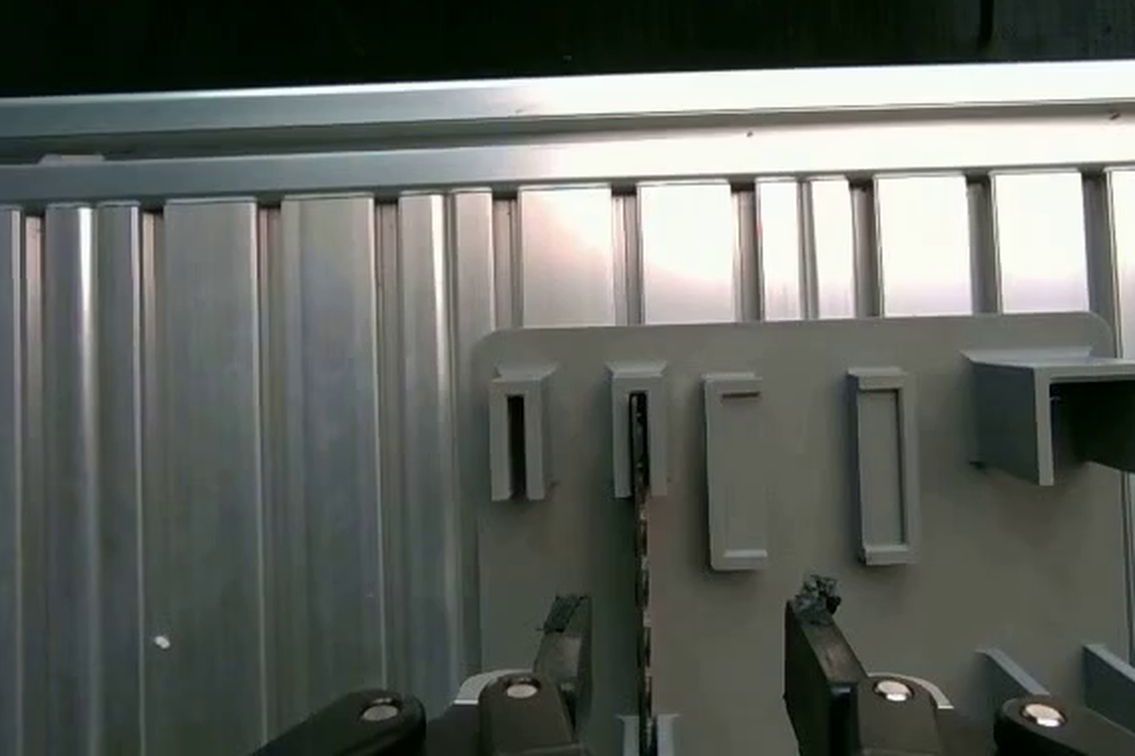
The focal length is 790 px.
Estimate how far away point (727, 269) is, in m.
0.259
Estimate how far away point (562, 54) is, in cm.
103.8
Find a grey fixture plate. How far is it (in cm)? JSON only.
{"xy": [1018, 571], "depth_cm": 25.1}
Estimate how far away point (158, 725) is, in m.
0.253
